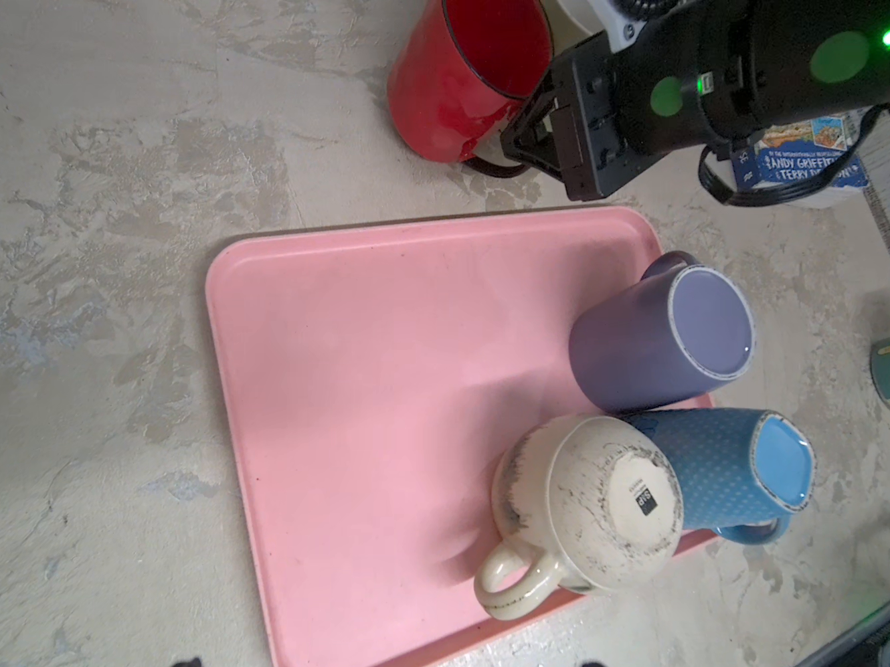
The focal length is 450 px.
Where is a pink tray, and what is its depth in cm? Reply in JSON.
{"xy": [391, 336], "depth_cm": 31.9}
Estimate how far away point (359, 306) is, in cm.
31.6
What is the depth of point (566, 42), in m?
0.30
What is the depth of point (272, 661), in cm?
25.9
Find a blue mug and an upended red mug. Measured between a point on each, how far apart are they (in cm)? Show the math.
Blue mug: pixel (739, 455), depth ≈ 25.5 cm
Upended red mug: pixel (471, 71), depth ≈ 26.8 cm
Gap in the image plane ≈ 26.1 cm
Depth gap = 26.8 − 25.5 = 1.3 cm
Distance = √(gap in the image plane² + depth gap²) = √(26.1² + 1.3²) = 26.1 cm
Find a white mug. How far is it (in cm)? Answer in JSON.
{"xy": [587, 500], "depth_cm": 23.8}
